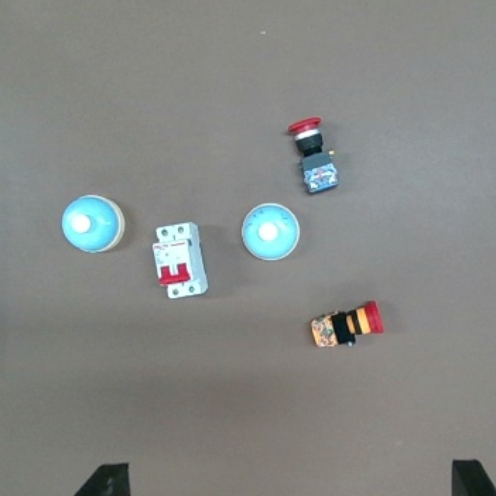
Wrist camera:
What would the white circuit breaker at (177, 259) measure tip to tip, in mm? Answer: 75 mm
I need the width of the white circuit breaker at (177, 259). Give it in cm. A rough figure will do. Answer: 5 cm
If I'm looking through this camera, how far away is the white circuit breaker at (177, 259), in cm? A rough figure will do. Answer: 56 cm
